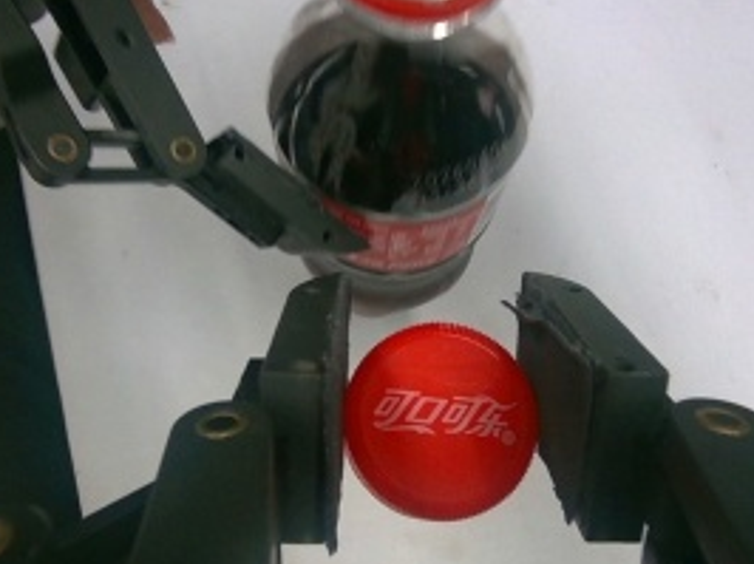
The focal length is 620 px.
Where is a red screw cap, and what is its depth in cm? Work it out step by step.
Pixel: (437, 420)
Endpoints: (442, 324), (442, 520)
Size in pixels = 520 - 324 = 196 px
Real size ≈ 2.5 cm
Distance = focal length · real size / size in pixels = 620 · 2.5 / 196 = 7.9 cm
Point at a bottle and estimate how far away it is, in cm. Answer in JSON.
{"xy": [395, 106], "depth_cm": 11.9}
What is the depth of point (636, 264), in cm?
27.0
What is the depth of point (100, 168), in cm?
12.2
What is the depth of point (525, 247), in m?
0.27
